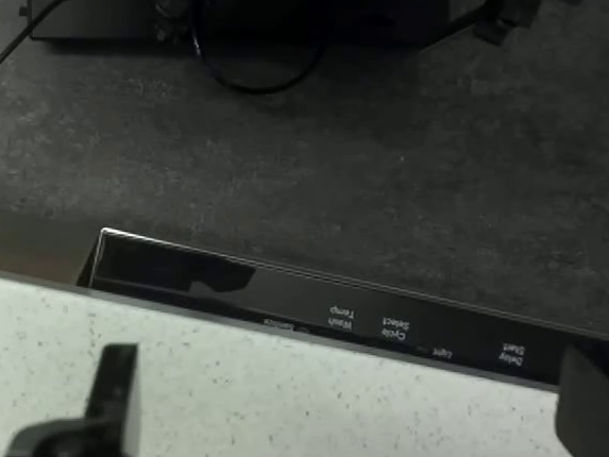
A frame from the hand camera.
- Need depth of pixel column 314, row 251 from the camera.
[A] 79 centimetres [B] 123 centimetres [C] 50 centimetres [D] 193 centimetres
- B
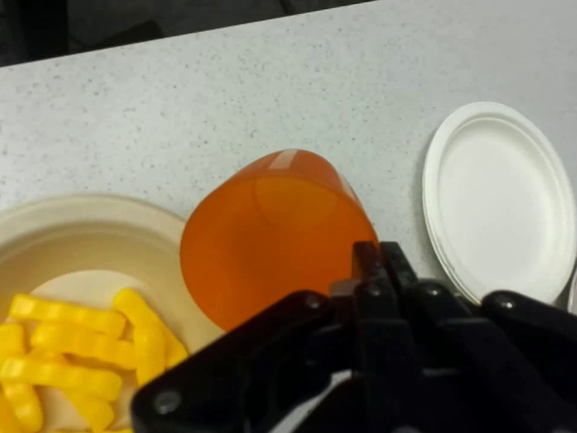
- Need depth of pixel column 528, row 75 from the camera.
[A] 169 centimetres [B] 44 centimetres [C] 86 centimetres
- B
